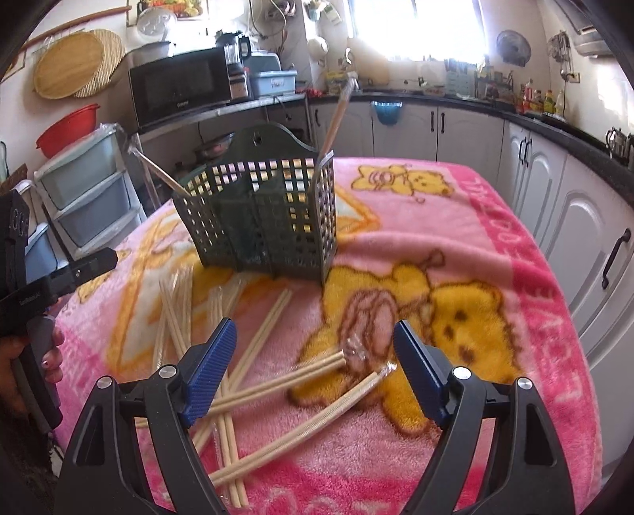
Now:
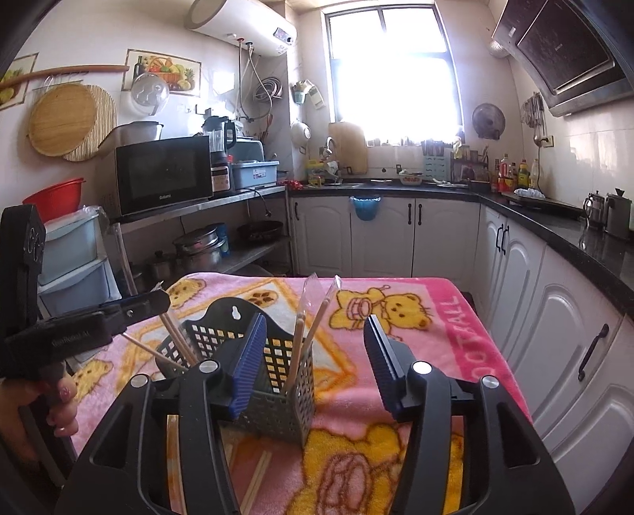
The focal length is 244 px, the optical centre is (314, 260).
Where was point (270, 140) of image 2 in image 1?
[287, 55]
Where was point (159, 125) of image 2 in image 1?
[171, 44]
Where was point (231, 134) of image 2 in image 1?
[245, 48]
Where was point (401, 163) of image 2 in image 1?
[424, 76]
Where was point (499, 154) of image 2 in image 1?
[525, 79]
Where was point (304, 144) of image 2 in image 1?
[322, 57]
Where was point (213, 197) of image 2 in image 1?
[232, 103]
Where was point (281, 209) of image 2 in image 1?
[302, 116]
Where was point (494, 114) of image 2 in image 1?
[520, 42]
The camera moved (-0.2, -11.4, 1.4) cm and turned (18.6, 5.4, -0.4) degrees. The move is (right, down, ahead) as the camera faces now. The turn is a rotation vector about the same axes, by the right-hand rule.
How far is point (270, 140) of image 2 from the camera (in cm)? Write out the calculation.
Same point in image 1: (287, 55)
Lens distortion: too large to triangulate
Depth ≈ 180.1 cm
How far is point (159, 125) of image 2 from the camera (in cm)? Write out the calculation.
Same point in image 1: (171, 44)
Lens distortion: too large to triangulate
Depth ≈ 71.4 cm
